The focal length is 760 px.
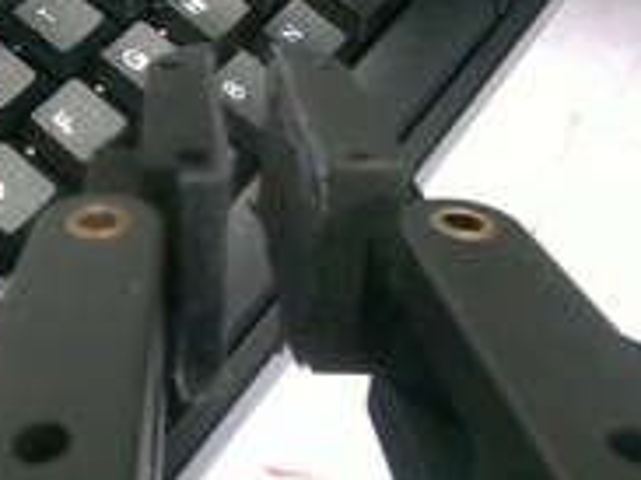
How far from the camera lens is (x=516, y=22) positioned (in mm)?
181

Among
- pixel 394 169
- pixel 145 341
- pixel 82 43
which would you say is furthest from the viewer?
pixel 82 43

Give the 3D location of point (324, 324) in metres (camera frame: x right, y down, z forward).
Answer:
(0.000, 0.009, 0.083)

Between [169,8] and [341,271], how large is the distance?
0.090 meters

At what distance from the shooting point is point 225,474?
0.140 m

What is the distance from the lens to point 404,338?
75 millimetres

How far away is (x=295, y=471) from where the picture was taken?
144 mm

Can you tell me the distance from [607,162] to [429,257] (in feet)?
0.442

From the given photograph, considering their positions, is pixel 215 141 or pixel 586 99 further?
pixel 586 99

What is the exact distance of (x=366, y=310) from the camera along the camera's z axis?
8.1 cm

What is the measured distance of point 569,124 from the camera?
19.2 cm

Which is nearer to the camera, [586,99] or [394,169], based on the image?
[394,169]

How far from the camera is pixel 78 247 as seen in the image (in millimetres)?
68

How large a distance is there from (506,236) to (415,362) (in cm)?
1.5

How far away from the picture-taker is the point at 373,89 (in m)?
0.158

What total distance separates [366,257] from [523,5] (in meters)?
0.124

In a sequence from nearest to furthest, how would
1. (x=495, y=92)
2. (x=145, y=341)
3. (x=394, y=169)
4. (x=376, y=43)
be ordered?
(x=145, y=341) → (x=394, y=169) → (x=376, y=43) → (x=495, y=92)

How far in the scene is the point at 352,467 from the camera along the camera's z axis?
0.147 m

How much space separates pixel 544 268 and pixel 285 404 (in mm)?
86

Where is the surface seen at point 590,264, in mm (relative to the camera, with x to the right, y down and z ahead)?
(57, 5, 179)

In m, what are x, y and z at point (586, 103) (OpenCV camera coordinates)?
(0.063, -0.034, 0.196)

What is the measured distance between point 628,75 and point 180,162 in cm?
15.9
